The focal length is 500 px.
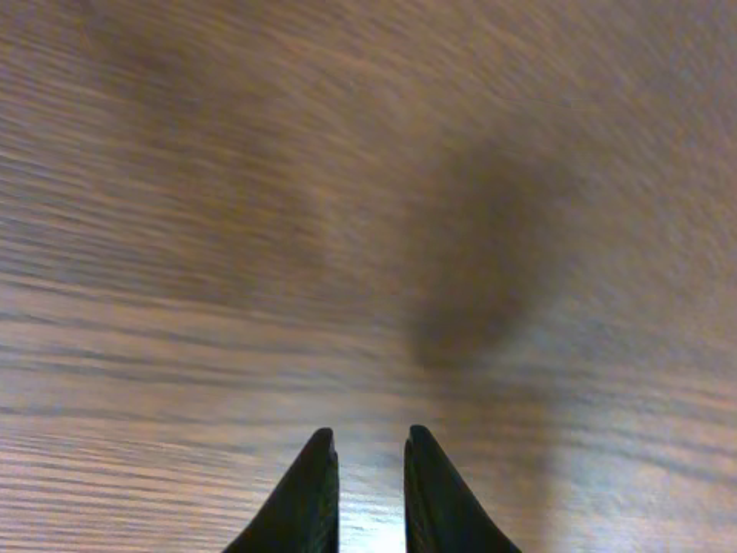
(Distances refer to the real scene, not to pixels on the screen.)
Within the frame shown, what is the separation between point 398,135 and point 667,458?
0.462 feet

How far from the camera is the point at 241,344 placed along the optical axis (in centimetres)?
12.0

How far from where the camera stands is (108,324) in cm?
11.2

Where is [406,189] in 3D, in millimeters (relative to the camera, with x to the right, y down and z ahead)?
(9, -22, 125)

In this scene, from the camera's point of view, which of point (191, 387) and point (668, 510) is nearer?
point (191, 387)

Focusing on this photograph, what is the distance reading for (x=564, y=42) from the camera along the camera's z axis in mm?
130

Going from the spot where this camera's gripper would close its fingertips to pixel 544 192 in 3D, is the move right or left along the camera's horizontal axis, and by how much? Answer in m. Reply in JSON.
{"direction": "right", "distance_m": 0.047}

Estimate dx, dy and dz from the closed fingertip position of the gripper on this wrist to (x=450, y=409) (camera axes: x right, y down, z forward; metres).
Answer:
(0.022, 0.003, 0.044)

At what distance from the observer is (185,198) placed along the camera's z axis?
112 millimetres

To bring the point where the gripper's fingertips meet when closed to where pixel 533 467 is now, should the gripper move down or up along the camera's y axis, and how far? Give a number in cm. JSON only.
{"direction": "down", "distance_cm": 2.4}

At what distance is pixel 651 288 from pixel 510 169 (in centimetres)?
6.2

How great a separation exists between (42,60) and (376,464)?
0.122 m

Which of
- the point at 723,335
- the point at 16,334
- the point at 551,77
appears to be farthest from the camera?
the point at 723,335

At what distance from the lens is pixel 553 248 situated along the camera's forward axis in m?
0.139

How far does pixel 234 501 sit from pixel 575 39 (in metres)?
0.149

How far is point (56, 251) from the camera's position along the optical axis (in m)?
0.106

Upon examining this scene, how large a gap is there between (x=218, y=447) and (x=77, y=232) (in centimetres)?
6.0

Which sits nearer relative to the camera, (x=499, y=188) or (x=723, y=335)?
(x=499, y=188)

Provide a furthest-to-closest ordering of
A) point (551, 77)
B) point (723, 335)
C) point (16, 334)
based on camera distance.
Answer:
point (723, 335)
point (551, 77)
point (16, 334)

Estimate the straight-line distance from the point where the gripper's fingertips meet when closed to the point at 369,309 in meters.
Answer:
0.041

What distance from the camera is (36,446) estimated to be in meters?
0.112

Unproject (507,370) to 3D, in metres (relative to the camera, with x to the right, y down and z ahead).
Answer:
(0.040, 0.027, 0.142)

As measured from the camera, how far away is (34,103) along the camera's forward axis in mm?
101

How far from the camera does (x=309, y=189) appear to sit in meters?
0.118

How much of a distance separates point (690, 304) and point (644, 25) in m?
0.086

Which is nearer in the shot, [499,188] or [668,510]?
[499,188]

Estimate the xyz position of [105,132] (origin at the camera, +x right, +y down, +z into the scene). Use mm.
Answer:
(-55, -30, 105)
